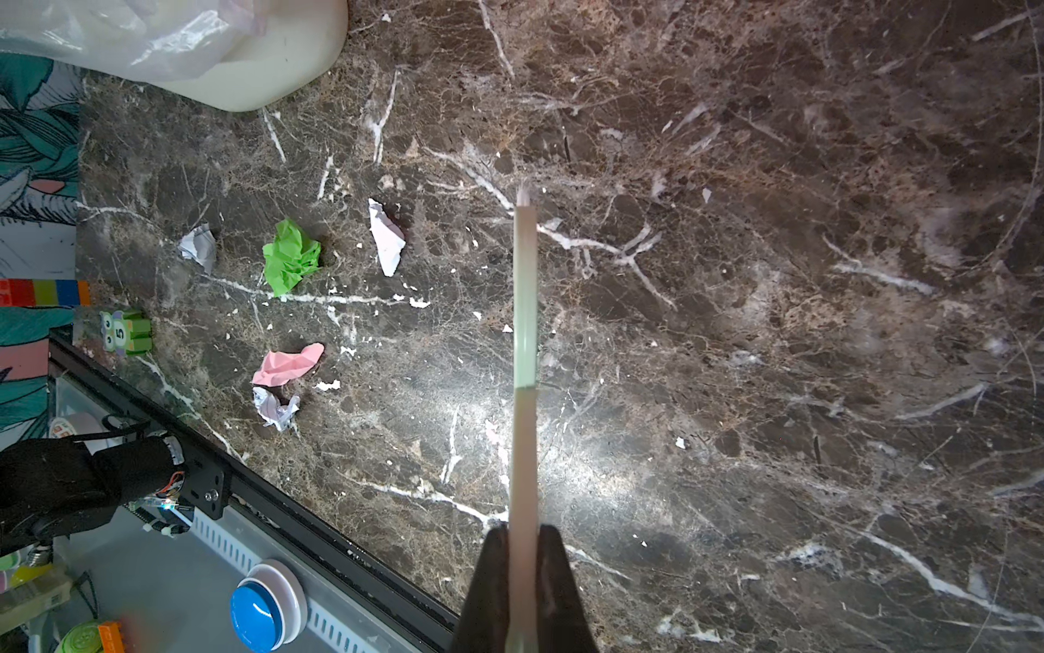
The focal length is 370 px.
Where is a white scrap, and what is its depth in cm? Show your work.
Pixel: (389, 239)
Edge pixels: (378, 202), (396, 267)
Size in pixels = √((396 − 378)² + (267 − 202)²) = 67 px
Physical size ≈ 5.6 cm
Depth = focal length × physical size / size in pixels = 370 × 5.6 / 67 = 30.9 cm
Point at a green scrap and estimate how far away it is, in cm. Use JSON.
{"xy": [291, 254], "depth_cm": 33.7}
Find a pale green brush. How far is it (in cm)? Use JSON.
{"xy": [523, 518], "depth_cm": 8.6}
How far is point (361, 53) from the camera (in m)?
0.317
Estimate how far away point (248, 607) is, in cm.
39.2
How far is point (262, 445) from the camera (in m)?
0.414
